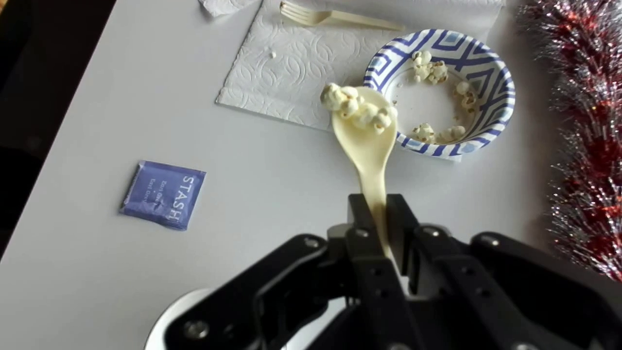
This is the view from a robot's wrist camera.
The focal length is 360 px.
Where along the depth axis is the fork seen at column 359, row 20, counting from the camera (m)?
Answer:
about 0.43 m
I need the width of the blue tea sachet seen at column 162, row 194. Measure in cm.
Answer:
about 8 cm
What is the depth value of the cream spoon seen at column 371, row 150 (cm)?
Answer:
about 18 cm
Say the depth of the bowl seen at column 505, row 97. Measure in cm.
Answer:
about 35 cm
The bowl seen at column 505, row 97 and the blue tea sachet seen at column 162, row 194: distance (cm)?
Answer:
about 36 cm
